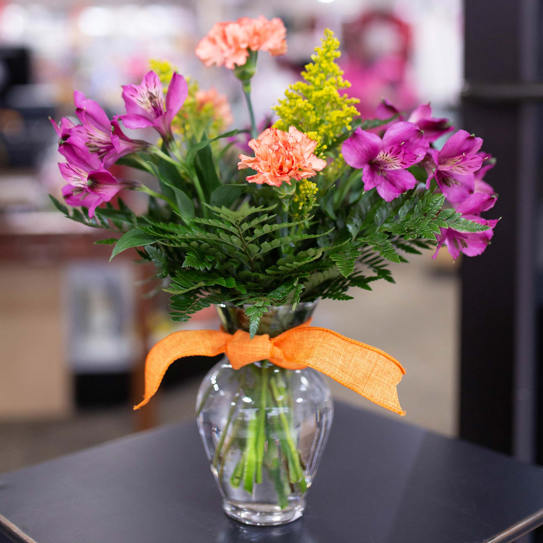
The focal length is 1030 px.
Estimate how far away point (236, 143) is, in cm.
89.0
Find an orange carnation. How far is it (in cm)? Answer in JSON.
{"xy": [241, 41], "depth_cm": 80.7}
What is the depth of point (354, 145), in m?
0.76
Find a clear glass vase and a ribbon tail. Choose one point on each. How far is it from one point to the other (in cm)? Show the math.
Clear glass vase: at (263, 426), depth ≈ 82.5 cm
Ribbon tail: at (346, 362), depth ≈ 81.2 cm
Offset in the image plane ≈ 8.3 cm
Depth offset = 82.5 - 81.2 = 1.3 cm
Total distance = sqrt(offset in the image plane^2 + depth offset^2) = sqrt(8.3^2 + 1.3^2) = 8.4 cm
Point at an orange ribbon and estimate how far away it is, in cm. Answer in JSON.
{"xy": [286, 354], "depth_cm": 82.6}
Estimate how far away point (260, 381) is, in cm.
84.0
